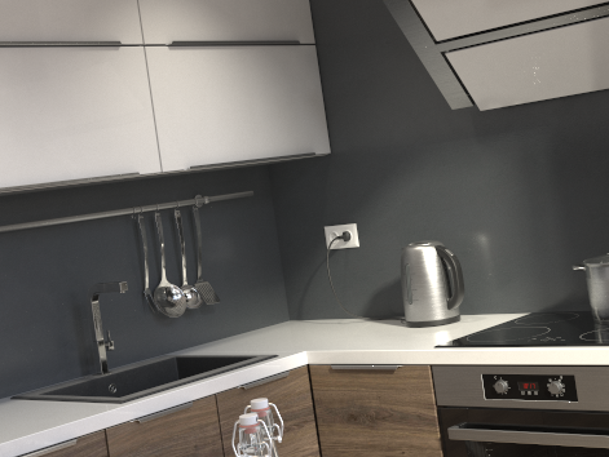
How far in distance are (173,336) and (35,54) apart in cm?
117

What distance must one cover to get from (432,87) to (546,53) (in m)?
0.55

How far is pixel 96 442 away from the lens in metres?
2.90

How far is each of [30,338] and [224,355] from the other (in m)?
0.60

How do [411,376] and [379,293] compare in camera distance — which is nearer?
[411,376]

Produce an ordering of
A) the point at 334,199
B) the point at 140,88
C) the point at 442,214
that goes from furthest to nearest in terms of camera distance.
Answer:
the point at 334,199 > the point at 442,214 > the point at 140,88

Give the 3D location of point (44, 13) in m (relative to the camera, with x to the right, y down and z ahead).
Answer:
(-0.74, -0.61, 3.22)

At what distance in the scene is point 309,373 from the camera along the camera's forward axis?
11.7ft

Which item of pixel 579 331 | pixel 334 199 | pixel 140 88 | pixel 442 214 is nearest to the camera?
pixel 579 331

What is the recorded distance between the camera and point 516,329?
11.0 feet

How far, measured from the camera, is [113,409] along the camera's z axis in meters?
2.95

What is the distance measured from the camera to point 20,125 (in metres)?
3.13

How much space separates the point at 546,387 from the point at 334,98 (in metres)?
1.49

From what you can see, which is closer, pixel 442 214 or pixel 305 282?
pixel 442 214

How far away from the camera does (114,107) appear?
3.39 meters

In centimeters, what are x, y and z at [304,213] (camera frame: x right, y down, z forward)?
(0, -6, 425)

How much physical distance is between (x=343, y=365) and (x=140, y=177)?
870 mm

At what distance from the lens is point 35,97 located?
3.18 metres

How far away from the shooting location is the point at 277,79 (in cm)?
395

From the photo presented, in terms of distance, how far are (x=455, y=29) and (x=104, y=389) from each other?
152 cm

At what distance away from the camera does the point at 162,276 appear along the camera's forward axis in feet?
12.7

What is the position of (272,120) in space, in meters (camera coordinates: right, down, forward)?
(-0.11, -0.37, 3.91)

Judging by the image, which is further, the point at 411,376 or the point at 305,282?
the point at 305,282
